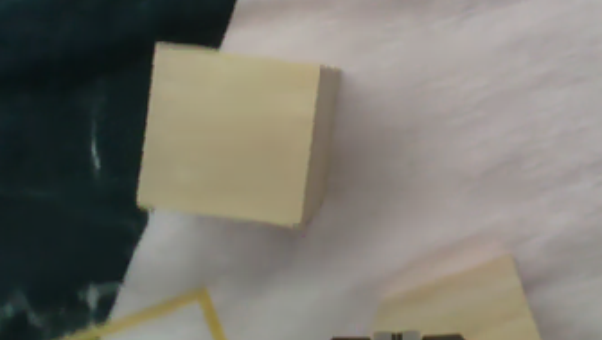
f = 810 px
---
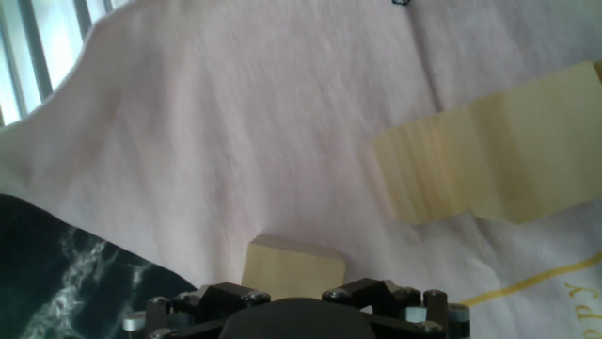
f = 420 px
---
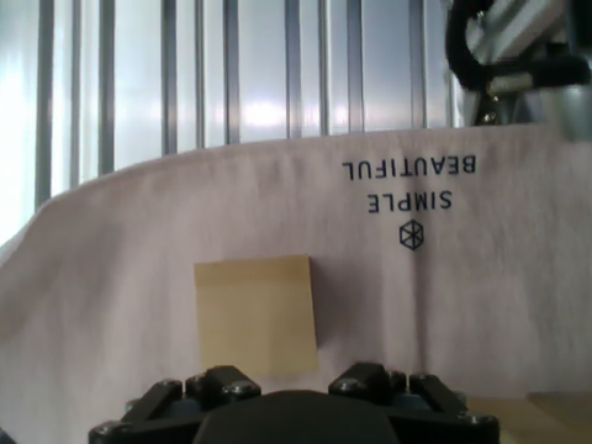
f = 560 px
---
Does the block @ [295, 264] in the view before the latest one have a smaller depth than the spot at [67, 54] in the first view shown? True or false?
True.

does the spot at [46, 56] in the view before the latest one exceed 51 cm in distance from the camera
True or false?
False.

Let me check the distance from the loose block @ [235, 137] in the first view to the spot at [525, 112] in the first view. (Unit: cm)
12.4

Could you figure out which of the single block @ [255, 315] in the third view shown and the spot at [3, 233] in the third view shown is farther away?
spot at [3, 233] in the third view shown

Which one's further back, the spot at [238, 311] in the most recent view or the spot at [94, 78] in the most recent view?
spot at [94, 78] in the most recent view

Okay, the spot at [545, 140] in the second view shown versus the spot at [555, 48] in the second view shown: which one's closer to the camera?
spot at [545, 140] in the second view shown

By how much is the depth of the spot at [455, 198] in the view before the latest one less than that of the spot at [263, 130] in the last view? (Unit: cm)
10.4

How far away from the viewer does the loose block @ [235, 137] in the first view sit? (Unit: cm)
29.9

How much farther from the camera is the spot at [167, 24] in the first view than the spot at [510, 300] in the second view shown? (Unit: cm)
5.6

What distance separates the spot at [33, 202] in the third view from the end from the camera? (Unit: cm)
37.7

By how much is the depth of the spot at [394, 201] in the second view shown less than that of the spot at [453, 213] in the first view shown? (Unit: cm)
5.2

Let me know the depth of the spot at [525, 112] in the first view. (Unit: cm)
33.5

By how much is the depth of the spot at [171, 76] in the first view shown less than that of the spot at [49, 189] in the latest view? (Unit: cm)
5.2

